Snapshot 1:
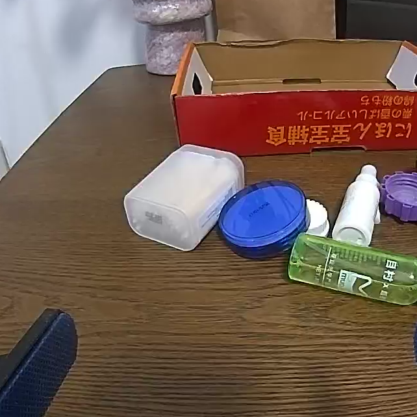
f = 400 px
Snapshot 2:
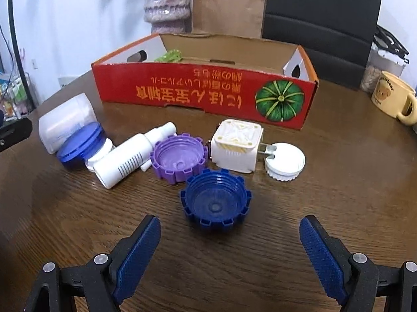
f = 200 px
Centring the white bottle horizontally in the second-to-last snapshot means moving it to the left.
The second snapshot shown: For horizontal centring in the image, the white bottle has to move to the right.
